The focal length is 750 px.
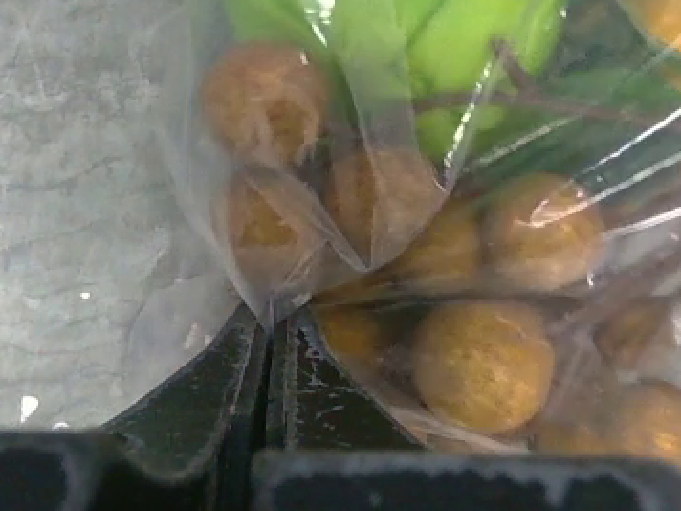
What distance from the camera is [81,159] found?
171 mm

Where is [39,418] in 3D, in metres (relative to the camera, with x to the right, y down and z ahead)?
(-0.078, 0.042, 0.191)

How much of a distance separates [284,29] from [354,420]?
79mm

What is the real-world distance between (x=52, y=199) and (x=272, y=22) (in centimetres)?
7.3

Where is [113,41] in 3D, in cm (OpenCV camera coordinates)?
(-5.1, -4.8, 16.4)

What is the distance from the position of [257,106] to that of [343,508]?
0.109 metres

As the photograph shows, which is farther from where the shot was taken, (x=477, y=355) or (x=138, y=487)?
(x=477, y=355)

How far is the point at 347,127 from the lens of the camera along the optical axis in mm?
139

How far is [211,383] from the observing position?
0.314 feet

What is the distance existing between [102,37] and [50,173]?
3.4 centimetres

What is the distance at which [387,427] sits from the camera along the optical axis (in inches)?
3.27

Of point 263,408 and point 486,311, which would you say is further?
point 486,311

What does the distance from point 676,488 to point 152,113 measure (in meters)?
0.156

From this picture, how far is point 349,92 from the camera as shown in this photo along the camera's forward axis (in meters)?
0.138

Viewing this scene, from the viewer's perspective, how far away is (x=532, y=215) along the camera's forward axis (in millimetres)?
157

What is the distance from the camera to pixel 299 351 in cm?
10.8

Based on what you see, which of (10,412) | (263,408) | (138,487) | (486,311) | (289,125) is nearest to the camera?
(138,487)

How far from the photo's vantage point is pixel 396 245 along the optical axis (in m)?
0.145

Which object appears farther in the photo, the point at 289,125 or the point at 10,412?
the point at 10,412

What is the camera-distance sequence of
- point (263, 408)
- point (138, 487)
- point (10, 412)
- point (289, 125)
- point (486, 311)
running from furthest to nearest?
point (10, 412), point (486, 311), point (289, 125), point (263, 408), point (138, 487)

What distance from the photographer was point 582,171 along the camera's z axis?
0.542 ft

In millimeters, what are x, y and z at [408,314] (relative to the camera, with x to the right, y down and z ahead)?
(14, 12, 158)
